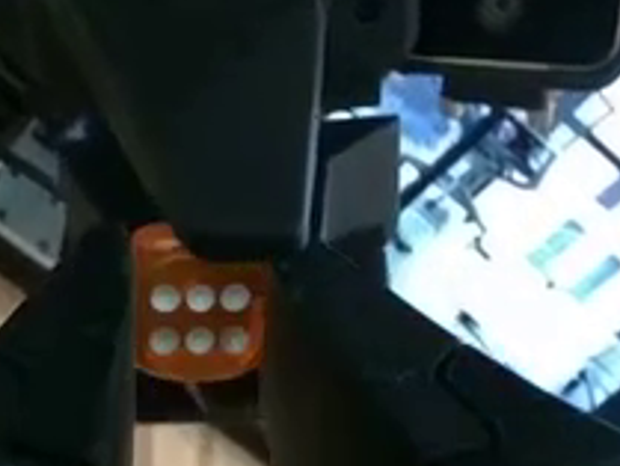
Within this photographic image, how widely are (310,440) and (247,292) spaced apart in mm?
25

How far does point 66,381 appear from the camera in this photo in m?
0.069

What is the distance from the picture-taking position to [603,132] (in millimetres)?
5063

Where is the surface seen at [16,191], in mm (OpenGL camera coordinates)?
(-168, 23, -536)

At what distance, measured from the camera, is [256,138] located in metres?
0.107

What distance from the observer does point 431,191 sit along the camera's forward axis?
5.016 m

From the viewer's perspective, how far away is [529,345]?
4.509m

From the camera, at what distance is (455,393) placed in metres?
0.072

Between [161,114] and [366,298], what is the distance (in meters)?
0.035

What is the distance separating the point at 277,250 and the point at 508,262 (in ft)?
16.547

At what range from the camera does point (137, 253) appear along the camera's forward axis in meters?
0.104

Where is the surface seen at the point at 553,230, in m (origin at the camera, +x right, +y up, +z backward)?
(1.153, 0.034, -5.065)

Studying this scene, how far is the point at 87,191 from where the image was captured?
0.491ft

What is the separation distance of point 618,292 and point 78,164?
204.51 inches

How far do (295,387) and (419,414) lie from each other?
2.1 cm

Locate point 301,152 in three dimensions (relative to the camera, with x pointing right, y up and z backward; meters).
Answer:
(-0.001, 0.009, -0.107)

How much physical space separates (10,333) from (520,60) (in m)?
0.143

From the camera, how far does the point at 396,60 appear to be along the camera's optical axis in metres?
0.193
